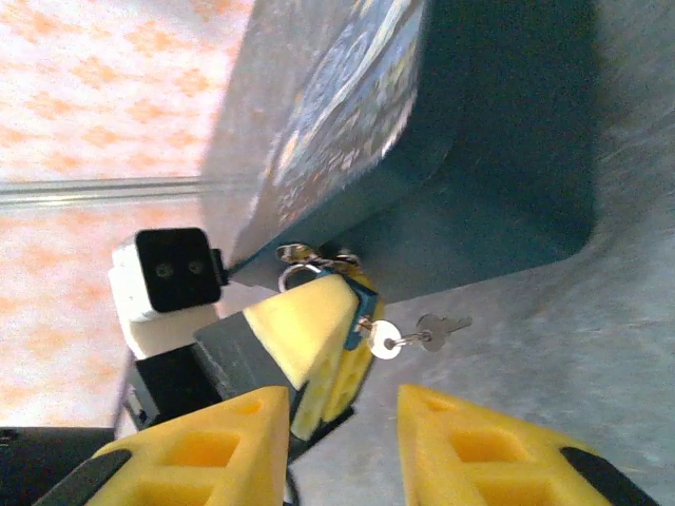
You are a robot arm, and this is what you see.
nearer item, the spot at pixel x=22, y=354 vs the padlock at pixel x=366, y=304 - the padlock at pixel x=366, y=304
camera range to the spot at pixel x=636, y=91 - 0.160 m
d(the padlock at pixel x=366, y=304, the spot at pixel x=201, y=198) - 0.707 m
